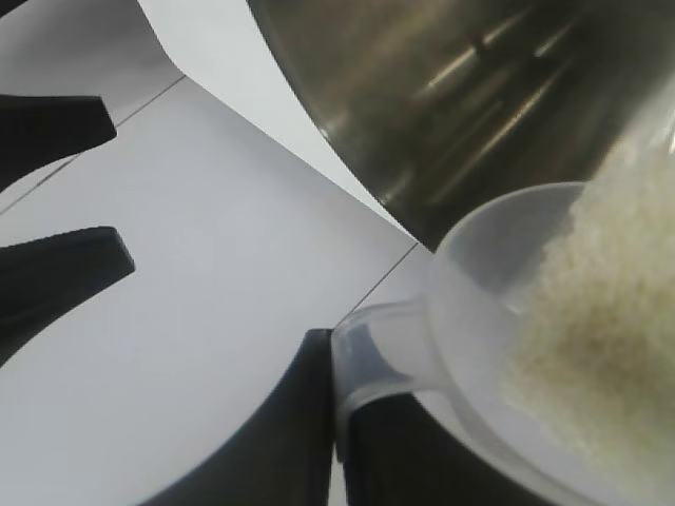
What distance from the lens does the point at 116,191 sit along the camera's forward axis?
658 millimetres

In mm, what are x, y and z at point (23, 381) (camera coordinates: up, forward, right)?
(-138, 535, -312)

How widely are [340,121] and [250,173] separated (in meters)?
0.452

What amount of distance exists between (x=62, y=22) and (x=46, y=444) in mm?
618

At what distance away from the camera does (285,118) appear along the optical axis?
0.449 meters

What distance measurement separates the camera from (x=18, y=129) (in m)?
0.234

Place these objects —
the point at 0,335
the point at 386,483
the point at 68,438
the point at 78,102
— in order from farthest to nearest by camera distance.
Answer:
the point at 68,438 > the point at 78,102 > the point at 0,335 > the point at 386,483

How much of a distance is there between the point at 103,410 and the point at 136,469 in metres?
0.069

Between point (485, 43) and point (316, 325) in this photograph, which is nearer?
point (485, 43)

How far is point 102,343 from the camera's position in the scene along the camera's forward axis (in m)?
0.543

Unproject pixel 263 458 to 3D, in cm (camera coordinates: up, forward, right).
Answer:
(-2.8, 7.1, -1.0)

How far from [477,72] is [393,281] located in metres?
0.337

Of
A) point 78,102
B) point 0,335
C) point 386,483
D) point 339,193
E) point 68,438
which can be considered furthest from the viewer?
point 339,193

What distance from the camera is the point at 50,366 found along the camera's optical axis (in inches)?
21.20

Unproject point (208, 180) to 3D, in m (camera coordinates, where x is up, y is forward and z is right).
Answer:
(0.069, 0.643, -0.160)

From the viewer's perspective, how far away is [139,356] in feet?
1.731

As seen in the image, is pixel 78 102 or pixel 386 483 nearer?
pixel 386 483

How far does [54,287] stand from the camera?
193 mm

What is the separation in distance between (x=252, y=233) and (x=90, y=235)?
0.392 m

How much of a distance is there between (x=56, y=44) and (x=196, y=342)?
54.2cm

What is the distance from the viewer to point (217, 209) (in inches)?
24.33

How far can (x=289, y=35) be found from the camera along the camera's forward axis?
18.1 centimetres

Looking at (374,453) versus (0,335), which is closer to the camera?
(374,453)
